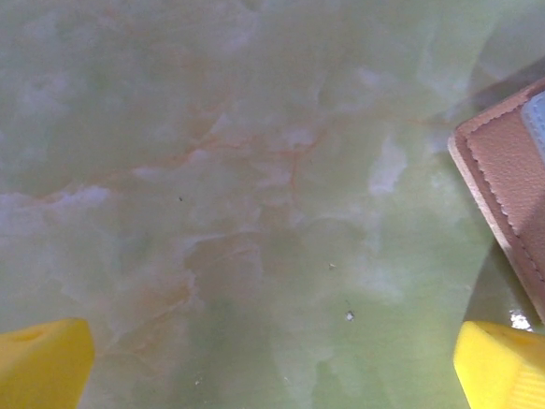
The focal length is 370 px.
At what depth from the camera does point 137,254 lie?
0.329ft

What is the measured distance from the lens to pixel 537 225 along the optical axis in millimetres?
87

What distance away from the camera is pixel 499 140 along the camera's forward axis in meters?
0.088

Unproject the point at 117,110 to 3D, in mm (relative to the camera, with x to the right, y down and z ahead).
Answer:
(-43, -26, 100)

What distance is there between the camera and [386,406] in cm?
9.7

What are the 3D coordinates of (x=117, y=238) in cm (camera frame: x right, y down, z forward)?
(-4.3, 0.9, 10.1)

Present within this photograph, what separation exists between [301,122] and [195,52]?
0.034 meters

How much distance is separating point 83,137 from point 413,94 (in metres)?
0.089

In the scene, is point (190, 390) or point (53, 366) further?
point (190, 390)

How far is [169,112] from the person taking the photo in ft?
0.323

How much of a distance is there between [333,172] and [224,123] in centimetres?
3.2

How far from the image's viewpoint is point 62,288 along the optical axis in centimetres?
10.2

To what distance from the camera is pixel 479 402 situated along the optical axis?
0.086 m

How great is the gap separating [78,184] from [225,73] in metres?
0.051

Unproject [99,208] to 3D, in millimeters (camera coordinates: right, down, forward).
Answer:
(-48, 1, 101)

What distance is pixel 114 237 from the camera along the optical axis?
101 millimetres

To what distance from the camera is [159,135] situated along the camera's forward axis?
0.099m

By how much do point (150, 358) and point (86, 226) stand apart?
4.1 cm

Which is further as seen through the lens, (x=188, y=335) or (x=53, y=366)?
(x=188, y=335)

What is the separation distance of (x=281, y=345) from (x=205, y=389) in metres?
0.025
